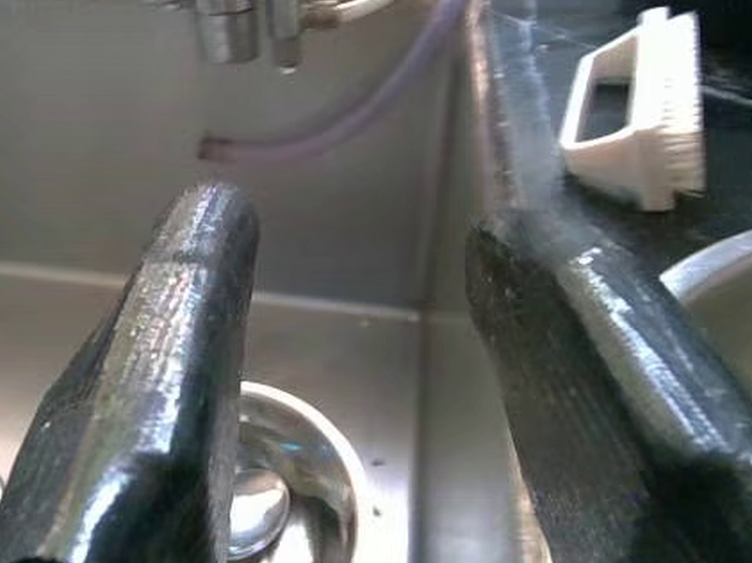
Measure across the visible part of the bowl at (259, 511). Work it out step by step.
Actual size ~ 4.0 cm
Opposite edges: (258, 552), (262, 469)
Size in the image = sqrt((262 - 258)**2 + (552 - 469)**2) = 83 px
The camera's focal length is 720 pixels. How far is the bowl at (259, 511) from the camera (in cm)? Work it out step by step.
Depth = focal length * actual size / size in the image = 720 * 4.0 / 83 = 34.7 cm
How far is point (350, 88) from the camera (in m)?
0.381
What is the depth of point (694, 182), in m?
0.182
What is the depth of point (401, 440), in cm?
41.1
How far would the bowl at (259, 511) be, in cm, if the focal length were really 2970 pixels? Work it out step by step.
Depth = focal length * actual size / size in the image = 2970 * 4.0 / 83 = 143.1 cm
